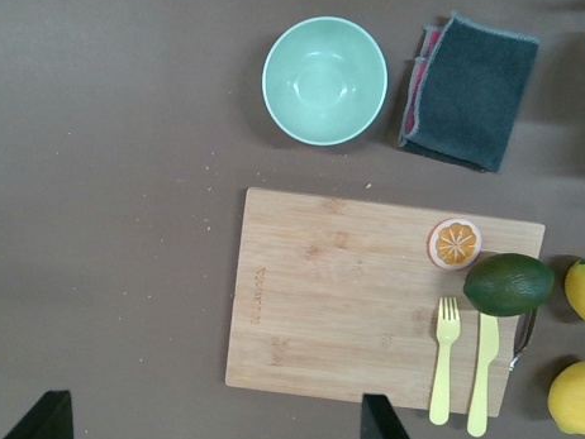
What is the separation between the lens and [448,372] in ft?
1.902

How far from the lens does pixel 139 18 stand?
0.509 meters

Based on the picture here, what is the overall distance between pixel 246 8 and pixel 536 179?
1.197 feet

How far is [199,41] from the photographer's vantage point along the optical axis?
1.694 feet

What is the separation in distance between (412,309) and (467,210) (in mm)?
127

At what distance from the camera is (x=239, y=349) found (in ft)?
1.869

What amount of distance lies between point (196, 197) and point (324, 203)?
0.143 metres

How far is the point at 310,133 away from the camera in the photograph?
1.648 feet

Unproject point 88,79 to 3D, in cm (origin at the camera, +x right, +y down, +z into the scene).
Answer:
(-22.2, -15.3, 51.8)

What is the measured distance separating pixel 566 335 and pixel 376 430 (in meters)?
0.559

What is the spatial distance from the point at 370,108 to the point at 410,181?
0.353 feet

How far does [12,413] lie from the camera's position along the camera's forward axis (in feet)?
1.927

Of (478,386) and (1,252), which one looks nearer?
(1,252)

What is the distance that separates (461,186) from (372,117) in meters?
0.145

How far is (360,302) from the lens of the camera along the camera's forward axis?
0.562 metres

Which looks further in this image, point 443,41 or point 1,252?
point 1,252

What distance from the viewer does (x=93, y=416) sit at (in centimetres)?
59.2

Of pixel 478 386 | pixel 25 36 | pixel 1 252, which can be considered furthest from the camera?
pixel 478 386

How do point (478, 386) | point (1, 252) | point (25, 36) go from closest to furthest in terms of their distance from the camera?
point (25, 36) < point (1, 252) < point (478, 386)

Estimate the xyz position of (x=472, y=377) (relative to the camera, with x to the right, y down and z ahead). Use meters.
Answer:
(0.210, 0.185, 0.585)

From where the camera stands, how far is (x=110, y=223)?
54.8cm

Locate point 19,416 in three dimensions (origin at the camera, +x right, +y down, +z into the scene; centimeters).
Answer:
(-34.6, 25.1, 58.9)
